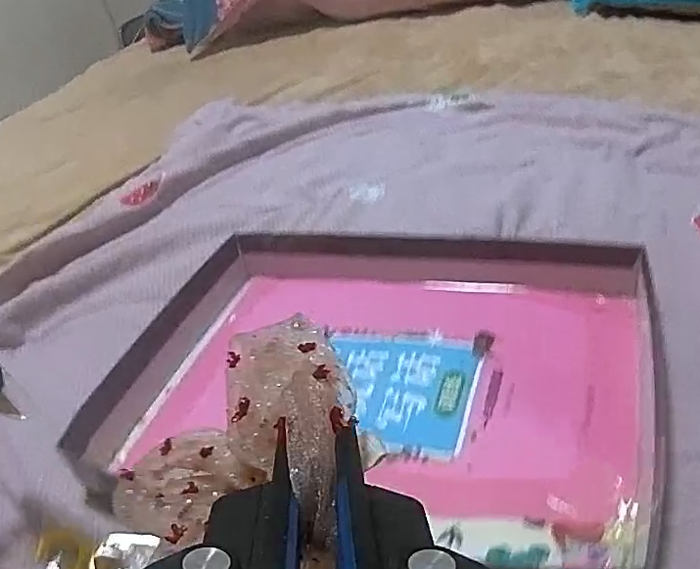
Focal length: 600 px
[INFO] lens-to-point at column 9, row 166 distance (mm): 959
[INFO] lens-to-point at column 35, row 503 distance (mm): 310
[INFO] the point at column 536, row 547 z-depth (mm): 245
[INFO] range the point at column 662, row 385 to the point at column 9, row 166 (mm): 1072
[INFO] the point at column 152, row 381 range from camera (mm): 376
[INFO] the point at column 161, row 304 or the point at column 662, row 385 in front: point at column 662, row 385
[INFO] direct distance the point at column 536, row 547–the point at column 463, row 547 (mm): 34
